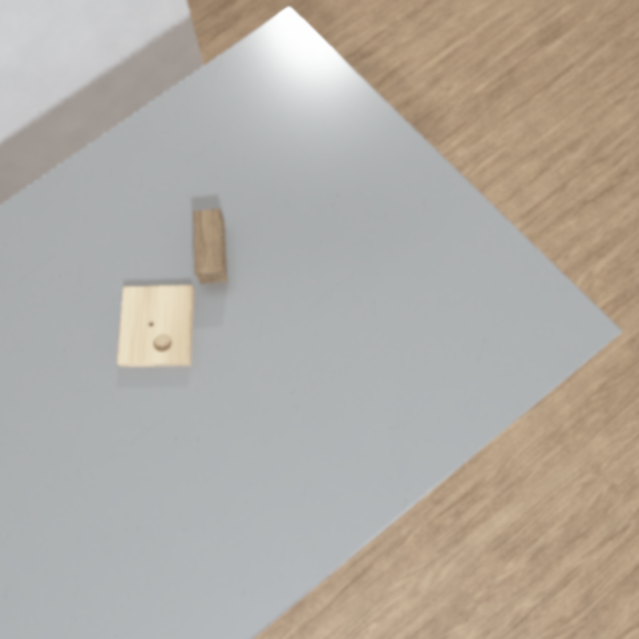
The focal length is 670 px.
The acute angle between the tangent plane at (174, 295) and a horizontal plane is 0°.
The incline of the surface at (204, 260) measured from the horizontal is 0°.
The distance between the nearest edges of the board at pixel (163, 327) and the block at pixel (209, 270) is 8 millimetres.
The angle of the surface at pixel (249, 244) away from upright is 90°.
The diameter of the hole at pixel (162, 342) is 18 millimetres.
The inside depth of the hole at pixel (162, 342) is 9 millimetres.
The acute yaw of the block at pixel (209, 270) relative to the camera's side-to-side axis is 85°.
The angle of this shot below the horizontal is 72°.
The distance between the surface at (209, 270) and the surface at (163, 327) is 72 millimetres.
